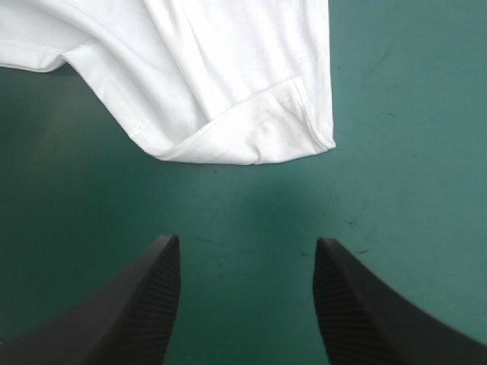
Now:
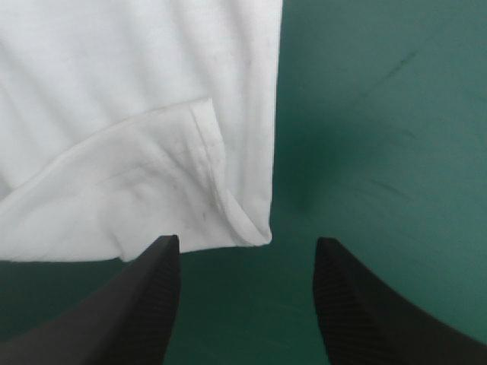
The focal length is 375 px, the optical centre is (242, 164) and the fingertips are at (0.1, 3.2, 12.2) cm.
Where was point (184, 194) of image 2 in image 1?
[288, 126]
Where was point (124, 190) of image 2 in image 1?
[258, 126]
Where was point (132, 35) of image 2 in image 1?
[262, 54]
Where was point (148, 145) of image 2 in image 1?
[271, 100]
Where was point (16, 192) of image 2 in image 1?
[210, 123]
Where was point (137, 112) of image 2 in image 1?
[265, 88]
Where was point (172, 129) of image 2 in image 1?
[283, 90]
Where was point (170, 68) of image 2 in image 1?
[280, 65]
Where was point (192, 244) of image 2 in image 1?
[293, 153]
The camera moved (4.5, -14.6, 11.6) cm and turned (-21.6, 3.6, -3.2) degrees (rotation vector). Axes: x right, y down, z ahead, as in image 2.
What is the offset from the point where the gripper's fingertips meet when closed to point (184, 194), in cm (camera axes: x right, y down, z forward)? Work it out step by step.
Same point in image 1: (288, 126)
Lens distortion: small
Corrected for the turn = (288, 126) rotated by (21.6, -3.6, 3.2) degrees = (275, -27)
Parallax in y = -27 - 194 = -221 px
Pixels from centre = -27 - 164 = -191 px
Depth = (focal length · move down - pixels from centre · move ahead) / parallax = (375 · (-14.6) - (-191) · 11.6) / (-221) = (-5475 - (-2215.6)) / (-221) = -3259.4 / (-221) = 14.7 cm
Right of the camera = (x - centre x) · depth / focal length = (184 - 242) · 14.7 / 375 = -2.3 cm
Down from the camera = (y - centre y) · depth / focal length = (194 - 164) · 14.7 / 375 = 1.2 cm
From the fingertips = (right, down, depth) - fingertips = (-2.3, 1.2, 14.7) - (0.1, 3.2, 12.2) = (-2.4, -2.0, 2.5) cm
Would closing now pinch that exact spot? no
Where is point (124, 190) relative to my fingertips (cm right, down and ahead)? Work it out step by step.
Same point in image 1: (258, 126)
Lens distortion: small
Corrected for the turn = (258, 126) rotated by (21.6, -3.6, 3.2) degrees = (241, -30)
Parallax in y = -30 - 190 = -220 px
Pixels from centre = -30 - 164 = -194 px
Depth = (focal length · move down - pixels from centre · move ahead) / parallax = (375 · (-14.6) - (-194) · 11.6) / (-220) = (-5475 - (-2250.4)) / (-220) = -3224.6 / (-220) = 14.7 cm
Right of the camera = (x - centre x) · depth / focal length = (124 - 242) · 14.7 / 375 = -4.6 cm
Down from the camera = (y - centre y) · depth / focal length = (190 - 164) · 14.7 / 375 = 1.0 cm
From the fingertips = (right, down, depth) - fingertips = (-4.6, 1.0, 14.7) - (0.1, 3.2, 12.2) = (-4.7, -2.2, 2.5) cm
Would closing now pinch that exact spot? no
